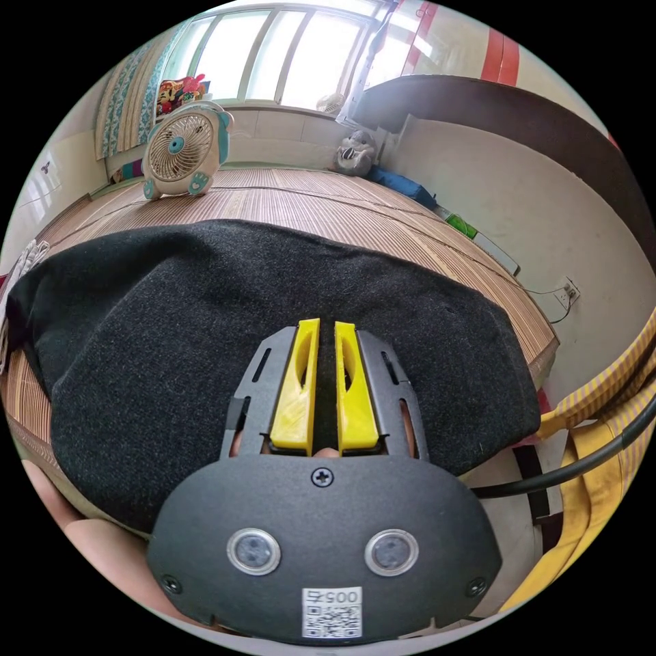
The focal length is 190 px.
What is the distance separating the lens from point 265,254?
22.7 centimetres

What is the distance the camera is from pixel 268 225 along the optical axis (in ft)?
0.86

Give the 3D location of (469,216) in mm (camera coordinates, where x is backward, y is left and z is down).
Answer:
(-878, -867, -715)

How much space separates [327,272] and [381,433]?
19.8 centimetres

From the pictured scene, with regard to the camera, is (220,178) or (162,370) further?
(220,178)

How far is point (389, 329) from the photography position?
0.20 m

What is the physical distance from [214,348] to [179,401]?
52 millimetres

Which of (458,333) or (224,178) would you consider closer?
(458,333)

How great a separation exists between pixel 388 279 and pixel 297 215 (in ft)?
0.88

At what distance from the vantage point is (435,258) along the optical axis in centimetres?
39.5

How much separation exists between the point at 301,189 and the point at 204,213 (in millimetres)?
381

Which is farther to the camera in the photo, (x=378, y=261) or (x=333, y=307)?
(x=378, y=261)

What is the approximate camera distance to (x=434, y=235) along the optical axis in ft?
1.80

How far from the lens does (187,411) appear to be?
0.365 feet

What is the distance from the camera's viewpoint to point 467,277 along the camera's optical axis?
0.39 meters

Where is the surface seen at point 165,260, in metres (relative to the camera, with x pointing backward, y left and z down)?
(-0.190, 0.222, -0.094)

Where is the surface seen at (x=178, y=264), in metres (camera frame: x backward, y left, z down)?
(-0.189, 0.192, -0.084)

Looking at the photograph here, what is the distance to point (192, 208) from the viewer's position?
1.143 ft

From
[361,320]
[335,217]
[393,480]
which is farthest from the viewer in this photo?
[335,217]

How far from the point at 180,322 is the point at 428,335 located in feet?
0.86

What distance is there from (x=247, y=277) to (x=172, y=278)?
9.5 centimetres

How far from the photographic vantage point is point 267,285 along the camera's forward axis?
19.9 cm

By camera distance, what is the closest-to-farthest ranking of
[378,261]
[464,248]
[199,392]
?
[199,392] < [378,261] < [464,248]
